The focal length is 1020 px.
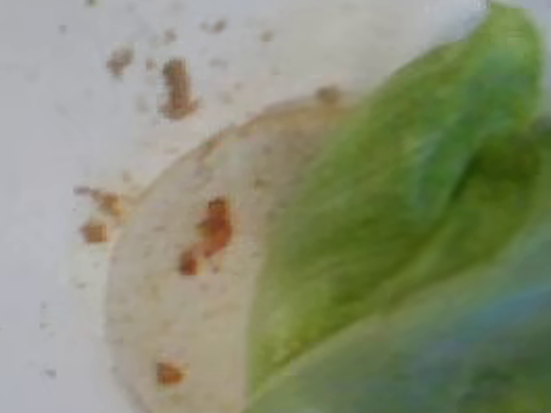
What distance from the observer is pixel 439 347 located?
16.5cm

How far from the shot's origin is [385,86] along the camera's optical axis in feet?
0.571

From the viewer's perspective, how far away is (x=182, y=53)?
0.204 meters

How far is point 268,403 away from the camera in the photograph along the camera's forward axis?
0.177 m

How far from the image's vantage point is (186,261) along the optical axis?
7.91 inches

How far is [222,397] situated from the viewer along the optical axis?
20.4 cm

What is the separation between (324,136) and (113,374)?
7.2 cm

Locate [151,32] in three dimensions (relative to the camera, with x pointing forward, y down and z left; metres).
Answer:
(0.205, -0.033, 0.024)

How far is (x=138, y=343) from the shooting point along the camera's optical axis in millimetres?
207

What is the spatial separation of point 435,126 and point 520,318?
35mm

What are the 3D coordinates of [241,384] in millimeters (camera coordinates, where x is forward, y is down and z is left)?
(203, 36, 7)

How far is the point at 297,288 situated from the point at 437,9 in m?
0.060

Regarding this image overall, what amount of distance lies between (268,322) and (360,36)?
57mm

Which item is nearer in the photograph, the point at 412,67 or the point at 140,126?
the point at 412,67

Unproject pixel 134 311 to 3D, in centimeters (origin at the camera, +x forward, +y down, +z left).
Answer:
(20.5, 2.1, 2.8)

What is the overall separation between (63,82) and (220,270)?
0.049m

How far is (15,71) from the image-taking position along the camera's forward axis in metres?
0.212

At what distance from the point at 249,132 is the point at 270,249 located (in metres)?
0.023

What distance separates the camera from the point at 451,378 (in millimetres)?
170
